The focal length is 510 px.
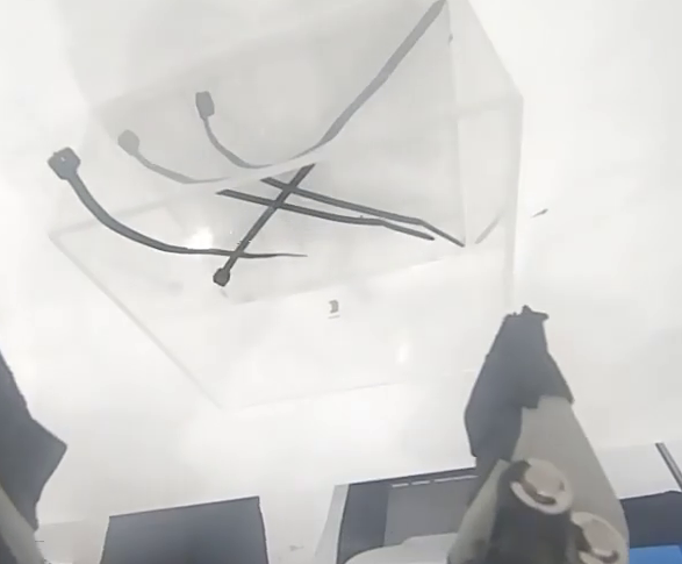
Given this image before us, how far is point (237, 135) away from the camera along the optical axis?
139 mm

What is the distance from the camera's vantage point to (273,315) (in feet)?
0.676

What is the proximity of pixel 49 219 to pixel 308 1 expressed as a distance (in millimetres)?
102

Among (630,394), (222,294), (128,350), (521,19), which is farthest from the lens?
(630,394)

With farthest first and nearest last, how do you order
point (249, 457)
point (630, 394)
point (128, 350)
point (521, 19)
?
point (249, 457) > point (630, 394) > point (128, 350) > point (521, 19)

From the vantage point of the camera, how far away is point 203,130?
0.136 meters

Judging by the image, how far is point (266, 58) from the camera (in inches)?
4.89

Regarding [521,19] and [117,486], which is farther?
[117,486]

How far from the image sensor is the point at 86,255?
0.167m

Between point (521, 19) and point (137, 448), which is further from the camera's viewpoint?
point (137, 448)

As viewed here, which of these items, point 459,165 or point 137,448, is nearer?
point 459,165

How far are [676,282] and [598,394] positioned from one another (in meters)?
0.091

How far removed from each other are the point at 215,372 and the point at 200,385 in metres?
0.016

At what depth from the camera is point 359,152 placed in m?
0.150

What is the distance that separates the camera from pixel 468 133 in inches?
5.89

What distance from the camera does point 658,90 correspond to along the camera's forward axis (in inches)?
5.80

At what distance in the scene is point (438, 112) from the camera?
14.3 cm

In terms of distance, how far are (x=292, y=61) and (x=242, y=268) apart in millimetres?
77

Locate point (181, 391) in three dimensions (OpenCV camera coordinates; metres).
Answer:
(-0.083, 0.056, 0.249)

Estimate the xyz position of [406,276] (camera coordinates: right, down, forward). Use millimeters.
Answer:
(20, -1, 196)

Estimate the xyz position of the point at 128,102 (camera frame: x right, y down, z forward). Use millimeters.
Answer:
(-56, -46, 127)

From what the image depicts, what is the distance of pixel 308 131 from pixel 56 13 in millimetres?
66

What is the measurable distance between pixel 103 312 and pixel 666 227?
0.651 ft
